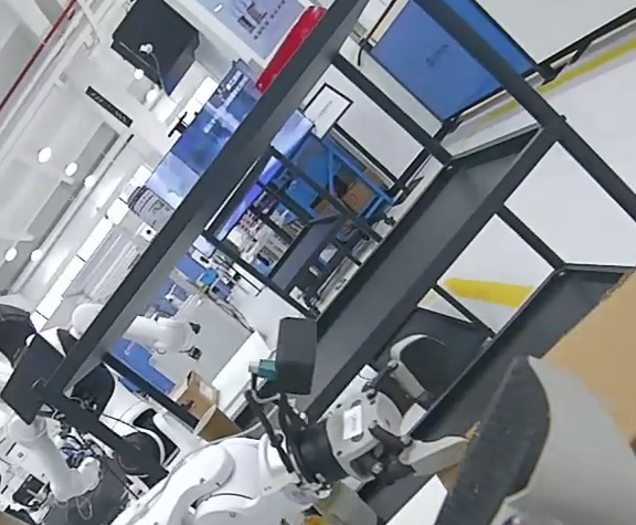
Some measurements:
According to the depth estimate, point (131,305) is 0.79 metres from the camera.
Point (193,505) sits 0.47 metres from the camera.
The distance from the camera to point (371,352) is 0.80 metres.
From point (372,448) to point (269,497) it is 0.11 metres.
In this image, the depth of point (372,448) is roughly 0.43 metres.
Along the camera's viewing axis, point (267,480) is 0.46 metres out.
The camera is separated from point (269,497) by 0.46 metres.
